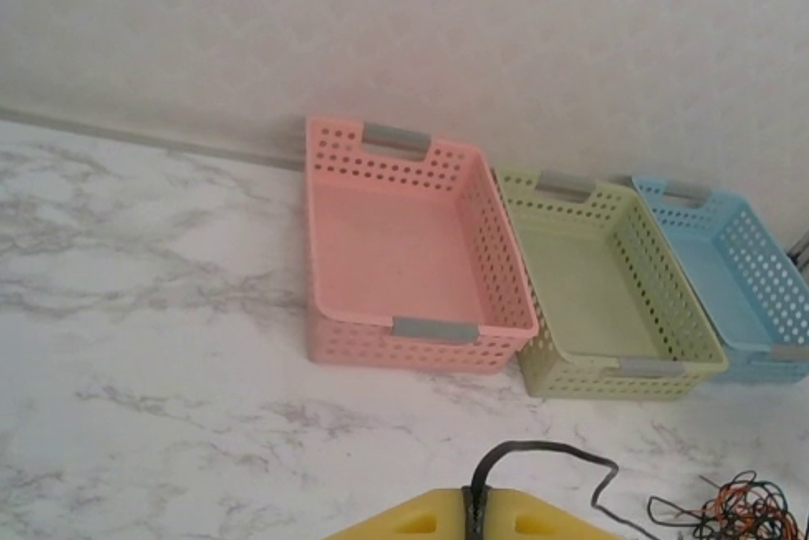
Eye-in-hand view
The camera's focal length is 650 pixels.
Would you be wrong to say the blue basket @ (776, 330) is in neither the centre nor the left of the picture?
a. no b. yes
a

Starting from the middle of the photo, should the arm slide left or right to touch the green basket @ (626, 330)?
a. left b. right
b

